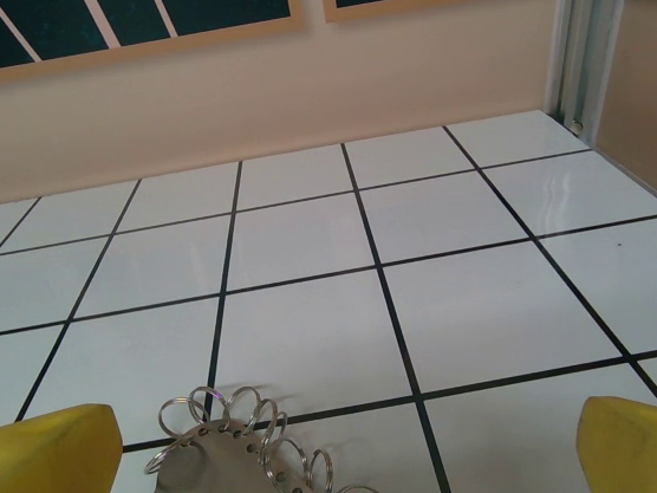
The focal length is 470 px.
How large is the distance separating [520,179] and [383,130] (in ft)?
0.59

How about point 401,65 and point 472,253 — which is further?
point 401,65

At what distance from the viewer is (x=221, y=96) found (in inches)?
18.14

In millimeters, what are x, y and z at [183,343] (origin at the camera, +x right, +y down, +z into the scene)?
(-82, 55, 263)

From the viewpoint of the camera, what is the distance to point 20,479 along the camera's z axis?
6.8cm

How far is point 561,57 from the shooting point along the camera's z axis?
0.46m

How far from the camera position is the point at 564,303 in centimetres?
24.5

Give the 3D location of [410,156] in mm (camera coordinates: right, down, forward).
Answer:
(72, -79, 410)

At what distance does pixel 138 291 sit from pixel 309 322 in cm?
12.4

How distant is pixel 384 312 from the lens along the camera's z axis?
10.20 inches

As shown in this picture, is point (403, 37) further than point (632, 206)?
Yes

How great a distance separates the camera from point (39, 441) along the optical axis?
0.245 feet

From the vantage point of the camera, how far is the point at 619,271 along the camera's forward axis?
25.7 cm

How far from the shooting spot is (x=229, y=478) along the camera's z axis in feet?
0.63

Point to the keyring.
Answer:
(235, 486)

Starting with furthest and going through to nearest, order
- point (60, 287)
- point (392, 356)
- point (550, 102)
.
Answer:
point (550, 102) > point (60, 287) > point (392, 356)

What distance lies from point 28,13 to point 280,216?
291 mm

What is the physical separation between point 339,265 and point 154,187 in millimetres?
229
